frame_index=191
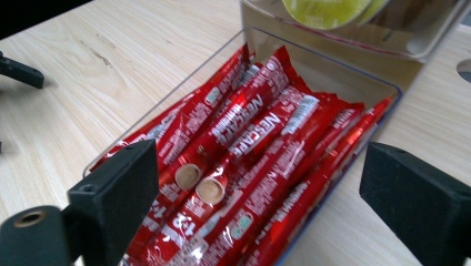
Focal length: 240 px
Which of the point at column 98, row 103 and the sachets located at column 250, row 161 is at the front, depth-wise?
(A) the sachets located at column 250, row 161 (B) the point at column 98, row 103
(A) the sachets located at column 250, row 161
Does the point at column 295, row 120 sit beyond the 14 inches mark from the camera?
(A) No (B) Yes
(A) No
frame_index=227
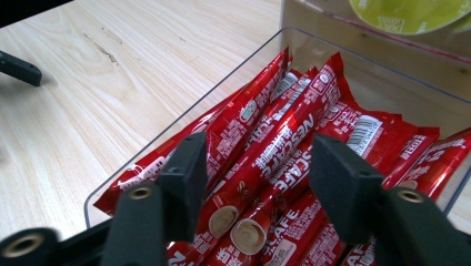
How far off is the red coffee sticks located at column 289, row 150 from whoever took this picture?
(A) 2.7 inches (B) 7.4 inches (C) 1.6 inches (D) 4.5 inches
(D) 4.5 inches
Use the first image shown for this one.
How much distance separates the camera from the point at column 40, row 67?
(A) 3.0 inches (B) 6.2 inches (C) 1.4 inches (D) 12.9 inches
(D) 12.9 inches
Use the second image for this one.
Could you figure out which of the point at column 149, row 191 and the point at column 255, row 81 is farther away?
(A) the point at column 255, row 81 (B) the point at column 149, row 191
(A) the point at column 255, row 81
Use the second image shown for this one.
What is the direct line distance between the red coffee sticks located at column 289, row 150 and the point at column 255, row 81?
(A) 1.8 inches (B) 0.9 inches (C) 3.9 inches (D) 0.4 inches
(A) 1.8 inches
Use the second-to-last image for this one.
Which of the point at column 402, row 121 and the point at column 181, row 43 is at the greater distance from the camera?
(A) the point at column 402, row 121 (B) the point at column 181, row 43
(B) the point at column 181, row 43
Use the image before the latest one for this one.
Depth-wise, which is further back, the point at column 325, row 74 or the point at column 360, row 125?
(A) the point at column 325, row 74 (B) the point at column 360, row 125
(A) the point at column 325, row 74
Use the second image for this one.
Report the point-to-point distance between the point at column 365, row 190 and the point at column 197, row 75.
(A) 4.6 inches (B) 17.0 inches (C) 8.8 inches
(C) 8.8 inches
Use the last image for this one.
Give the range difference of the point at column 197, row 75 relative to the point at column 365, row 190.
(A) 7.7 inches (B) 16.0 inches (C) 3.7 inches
(A) 7.7 inches
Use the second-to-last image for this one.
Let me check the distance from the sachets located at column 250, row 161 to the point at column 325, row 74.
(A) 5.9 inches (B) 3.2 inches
(B) 3.2 inches
